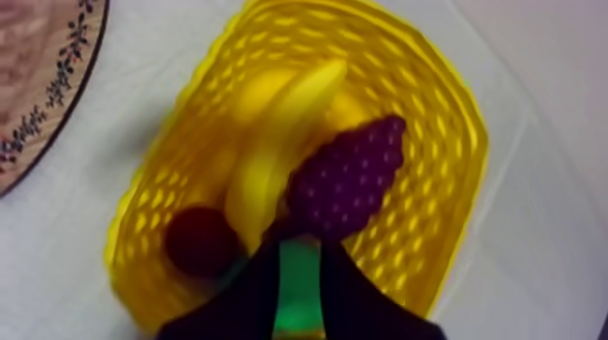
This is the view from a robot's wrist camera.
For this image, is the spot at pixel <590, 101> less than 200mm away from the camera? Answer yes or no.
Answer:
No
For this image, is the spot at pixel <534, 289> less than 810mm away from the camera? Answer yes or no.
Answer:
Yes
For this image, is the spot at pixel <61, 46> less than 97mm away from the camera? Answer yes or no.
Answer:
No
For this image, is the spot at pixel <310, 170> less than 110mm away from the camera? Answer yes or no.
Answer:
No
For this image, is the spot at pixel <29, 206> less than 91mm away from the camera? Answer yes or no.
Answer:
No
